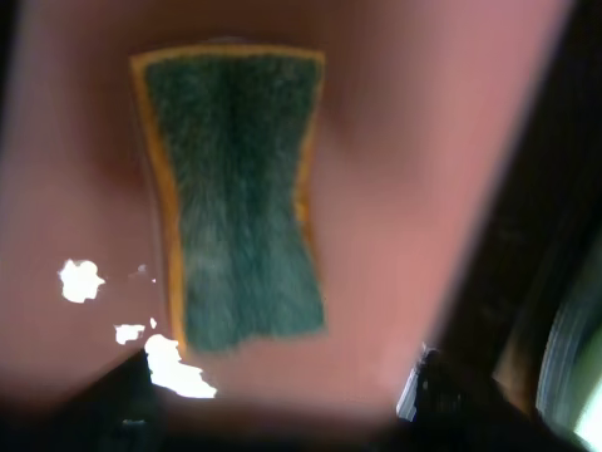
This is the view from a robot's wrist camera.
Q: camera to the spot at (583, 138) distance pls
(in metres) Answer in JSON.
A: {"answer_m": 0.164}
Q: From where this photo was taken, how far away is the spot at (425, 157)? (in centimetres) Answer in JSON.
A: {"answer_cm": 14.7}
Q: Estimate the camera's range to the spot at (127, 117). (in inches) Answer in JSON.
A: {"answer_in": 4.6}
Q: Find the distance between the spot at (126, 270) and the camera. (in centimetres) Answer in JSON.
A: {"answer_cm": 13.0}
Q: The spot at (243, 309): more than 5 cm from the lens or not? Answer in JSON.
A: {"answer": true}
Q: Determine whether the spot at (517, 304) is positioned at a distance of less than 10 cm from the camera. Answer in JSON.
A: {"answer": false}
